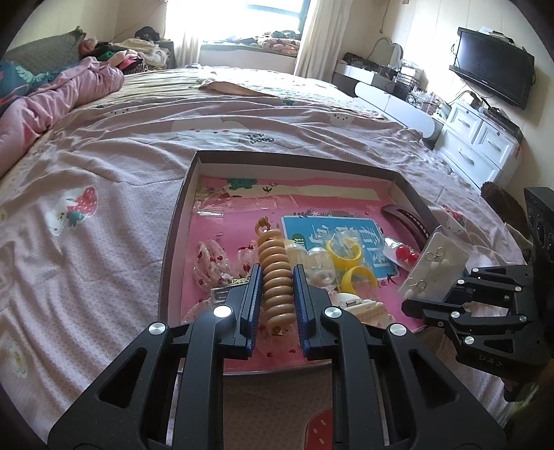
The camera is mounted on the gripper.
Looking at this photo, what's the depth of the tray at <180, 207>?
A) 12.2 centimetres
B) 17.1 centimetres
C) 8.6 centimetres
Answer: B)
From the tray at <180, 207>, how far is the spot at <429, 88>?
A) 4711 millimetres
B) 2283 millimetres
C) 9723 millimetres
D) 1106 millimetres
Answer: B)
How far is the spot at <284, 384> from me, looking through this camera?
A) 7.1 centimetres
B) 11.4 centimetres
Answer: B)
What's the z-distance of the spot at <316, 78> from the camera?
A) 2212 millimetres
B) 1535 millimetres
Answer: A)
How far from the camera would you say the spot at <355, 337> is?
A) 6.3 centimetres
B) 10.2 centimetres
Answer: A)
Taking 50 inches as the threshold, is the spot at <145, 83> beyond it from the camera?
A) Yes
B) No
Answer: B)
